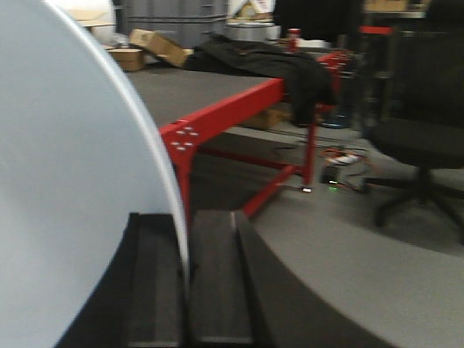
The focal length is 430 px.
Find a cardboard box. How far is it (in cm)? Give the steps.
Location: (150, 40)
Opposite edges: (132, 32), (185, 59)
Size in pixels = sqrt((185 - 132)**2 + (59 - 32)**2) = 59 px
Physical size ~ 30.6 cm
Distance = focal length * physical size / size in pixels = 430 * 30.6 / 59 = 223.0 cm
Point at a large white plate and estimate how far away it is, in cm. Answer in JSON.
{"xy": [33, 149], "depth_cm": 14.0}
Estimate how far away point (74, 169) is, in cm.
13.6
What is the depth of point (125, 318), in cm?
7.6
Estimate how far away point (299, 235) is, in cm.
209.7
